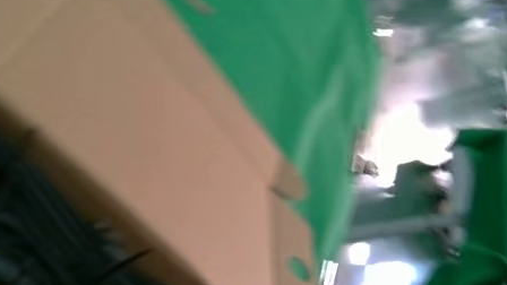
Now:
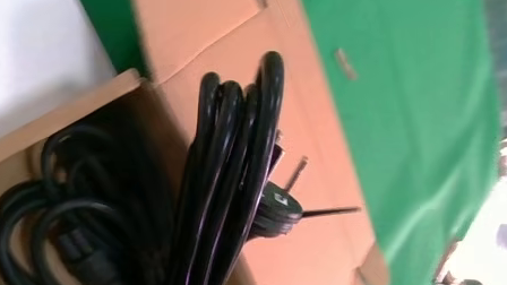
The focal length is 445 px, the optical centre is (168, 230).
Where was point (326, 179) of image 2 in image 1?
[211, 113]
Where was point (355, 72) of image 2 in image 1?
[208, 5]
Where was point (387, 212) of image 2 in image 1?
[285, 124]
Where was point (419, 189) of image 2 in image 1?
[309, 94]
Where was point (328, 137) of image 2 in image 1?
[200, 74]
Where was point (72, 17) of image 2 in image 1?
out of view
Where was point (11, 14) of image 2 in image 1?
out of view
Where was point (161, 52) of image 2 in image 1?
out of view
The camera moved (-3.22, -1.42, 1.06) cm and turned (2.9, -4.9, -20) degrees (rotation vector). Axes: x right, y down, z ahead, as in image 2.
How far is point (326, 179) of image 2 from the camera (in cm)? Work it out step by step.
Match in image 1: (211, 113)
Lens distortion: small
Corrected for the turn = (211, 113) rotated by (-2.9, 4.9, 20) degrees = (282, 163)
Parallax in x = 282 − 326 = -44 px
Pixels from centre = 282 − 168 = 114 px
Depth = (focal length × move right − pixels from centre × move ahead) ÷ parallax = (445 × (-3.22) − 114 × 1.06) ÷ (-44) = (-1432.9 − 120.84) ÷ (-44) = -1553.74 ÷ (-44) = 35.3 cm
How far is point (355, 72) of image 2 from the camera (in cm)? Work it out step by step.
Match in image 1: (208, 5)
Lens distortion: small
Corrected for the turn = (208, 5) rotated by (-2.9, 4.9, 20) degrees = (315, 62)
Parallax in x = 315 − 355 = -40 px
Pixels from centre = 315 − 168 = 147 px
Depth = (focal length × move right − pixels from centre × move ahead) ÷ parallax = (445 × (-3.22) − 147 × 1.06) ÷ (-40) = (-1432.9 − 155.82) ÷ (-40) = -1588.72 ÷ (-40) = 39.7 cm
